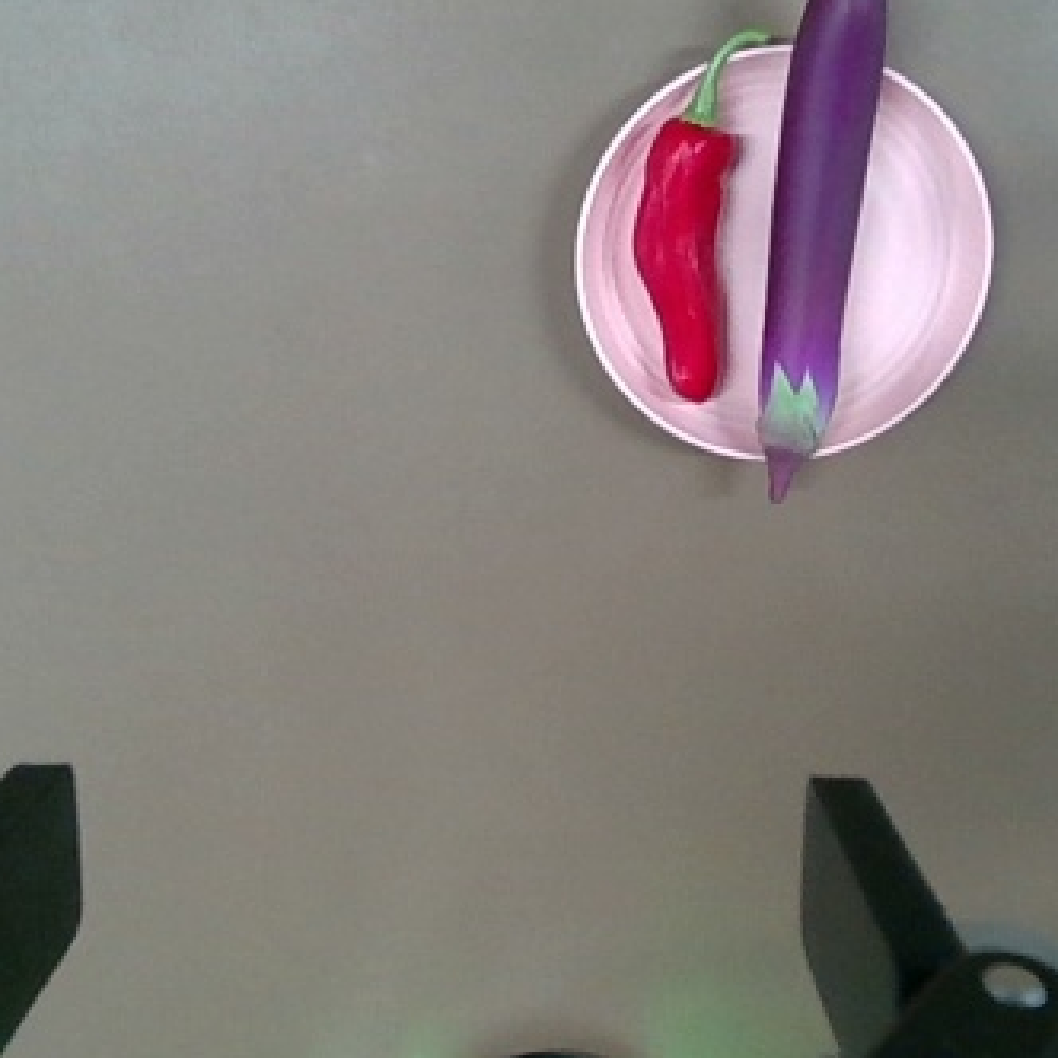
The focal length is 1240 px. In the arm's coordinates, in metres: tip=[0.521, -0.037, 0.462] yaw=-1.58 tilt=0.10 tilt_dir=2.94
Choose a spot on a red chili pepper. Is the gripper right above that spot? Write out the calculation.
Red chili pepper: at (689, 160)
Spot straight below the gripper: (516, 334)
Error right in the picture ≈ 0.081 m
Error up in the picture ≈ 0.085 m
Picture right, in the arm's axes = (cos(yaw), sin(yaw)) = (cos(-1.58), sin(-1.58)) = (-0.009, -1.000)
Picture up, in the arm's axes = (-sin(yaw), cos(yaw)) = (1.000, -0.009)
Move = error right × picture right + error up × picture up = 0.081 × (-0.009, -1.000) + 0.085 × (1.000, -0.009) = (0.084, -0.082) m
Target = tip + move = (0.521, -0.037) + (0.084, -0.082) = (0.605, -0.119) m
Length of the move = √(0.084² + (-0.082)²) = 0.117 m
Lined up (within 0.02 m)? 0.117 ≥ 0.02, so no
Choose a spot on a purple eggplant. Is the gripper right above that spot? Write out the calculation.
Purple eggplant: at (839, 49)
Spot straight below the gripper: (516, 334)
Error right in the picture ≈ 0.143 m
Error up in the picture ≈ 0.131 m
Picture right, in the arm's axes = (cos(yaw), sin(yaw)) = (cos(-1.58), sin(-1.58)) = (-0.009, -1.000)
Picture up, in the arm's axes = (-sin(yaw), cos(yaw)) = (1.000, -0.009)
Move = error right × picture right + error up × picture up = 0.143 × (-0.009, -1.000) + 0.131 × (1.000, -0.009) = (0.130, -0.144) m
Target = tip + move = (0.521, -0.037) + (0.130, -0.144) = (0.651, -0.181) m
Length of the move = √(0.130² + (-0.144)²) = 0.194 m
Lined up (within 0.02 m)? 0.194 ≥ 0.02, so no
